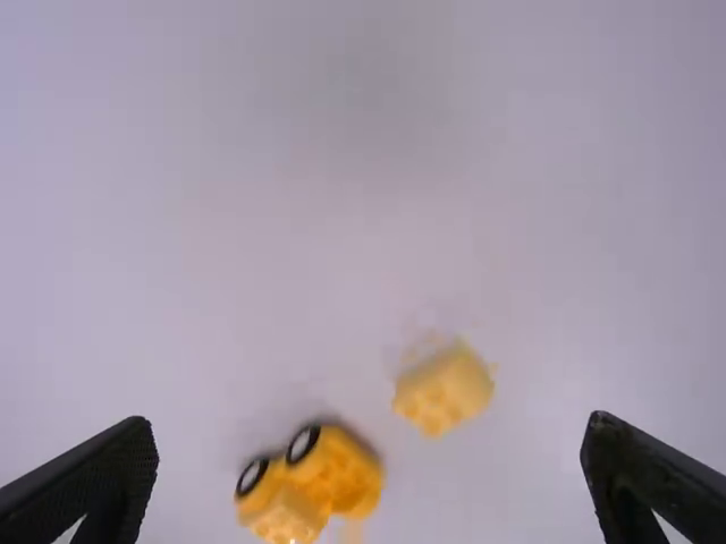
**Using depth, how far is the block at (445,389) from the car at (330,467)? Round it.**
about 9 cm

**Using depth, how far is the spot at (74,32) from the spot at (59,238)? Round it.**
about 10 cm

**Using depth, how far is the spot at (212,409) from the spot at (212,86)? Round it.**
about 19 cm

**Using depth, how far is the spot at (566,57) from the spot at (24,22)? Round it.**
about 23 cm

